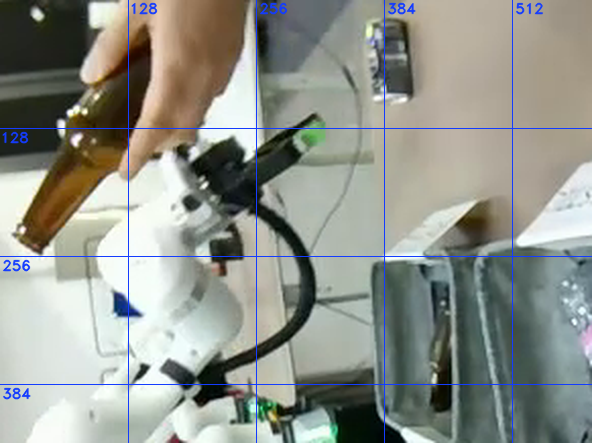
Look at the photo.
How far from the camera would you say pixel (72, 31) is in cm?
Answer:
483
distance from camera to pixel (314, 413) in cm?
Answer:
167
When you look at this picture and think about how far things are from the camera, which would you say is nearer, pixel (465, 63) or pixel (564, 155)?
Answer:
pixel (564, 155)
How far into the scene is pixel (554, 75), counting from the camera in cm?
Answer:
67
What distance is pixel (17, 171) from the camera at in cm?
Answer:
465
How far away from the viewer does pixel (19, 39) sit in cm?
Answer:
477
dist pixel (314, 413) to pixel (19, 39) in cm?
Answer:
404
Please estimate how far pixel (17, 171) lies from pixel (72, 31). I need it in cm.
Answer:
102
